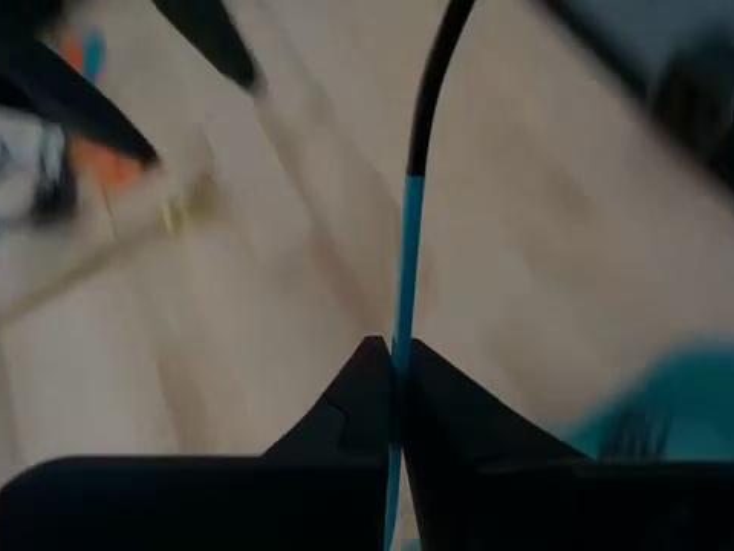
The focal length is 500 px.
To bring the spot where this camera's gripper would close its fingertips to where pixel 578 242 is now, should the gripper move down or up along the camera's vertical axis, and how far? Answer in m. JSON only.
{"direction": "up", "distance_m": 0.038}

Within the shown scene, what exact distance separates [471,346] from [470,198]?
0.296ft

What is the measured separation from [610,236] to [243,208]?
0.751 ft

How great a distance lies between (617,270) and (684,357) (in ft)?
0.176

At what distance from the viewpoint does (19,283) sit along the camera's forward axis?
0.366 meters

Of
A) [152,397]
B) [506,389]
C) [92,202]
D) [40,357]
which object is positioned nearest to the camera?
[506,389]

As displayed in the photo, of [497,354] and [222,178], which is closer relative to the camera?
[497,354]

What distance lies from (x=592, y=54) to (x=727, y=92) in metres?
0.099

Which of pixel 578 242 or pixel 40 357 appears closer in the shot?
pixel 578 242

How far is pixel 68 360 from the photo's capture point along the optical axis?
0.334m

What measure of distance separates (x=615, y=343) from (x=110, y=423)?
30.4 centimetres

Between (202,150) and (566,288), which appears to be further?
(202,150)

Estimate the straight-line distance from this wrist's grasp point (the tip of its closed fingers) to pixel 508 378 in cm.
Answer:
17.2

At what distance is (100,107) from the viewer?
4.78 inches

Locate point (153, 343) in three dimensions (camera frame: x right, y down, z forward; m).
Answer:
(-0.141, 0.045, 0.322)

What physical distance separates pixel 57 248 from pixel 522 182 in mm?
336

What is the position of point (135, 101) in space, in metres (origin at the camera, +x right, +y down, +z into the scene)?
(-0.189, -0.141, 0.397)

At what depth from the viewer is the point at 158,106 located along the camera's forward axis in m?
0.389

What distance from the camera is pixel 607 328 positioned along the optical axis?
26.1 centimetres

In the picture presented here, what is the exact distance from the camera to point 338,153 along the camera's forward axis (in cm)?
33.4

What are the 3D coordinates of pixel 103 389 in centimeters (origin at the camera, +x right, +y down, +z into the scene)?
(-17.5, 7.5, 32.1)

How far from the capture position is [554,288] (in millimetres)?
273

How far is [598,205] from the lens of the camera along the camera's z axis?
0.925 ft

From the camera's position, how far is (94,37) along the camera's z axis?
1.427ft

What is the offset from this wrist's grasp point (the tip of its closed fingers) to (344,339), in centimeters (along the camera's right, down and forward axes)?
(-2.1, 1.7, 18.3)

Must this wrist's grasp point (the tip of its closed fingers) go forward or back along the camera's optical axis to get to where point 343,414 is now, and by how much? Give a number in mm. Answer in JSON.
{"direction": "back", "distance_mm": 40}

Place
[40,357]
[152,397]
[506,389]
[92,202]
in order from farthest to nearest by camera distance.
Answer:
1. [92,202]
2. [40,357]
3. [152,397]
4. [506,389]
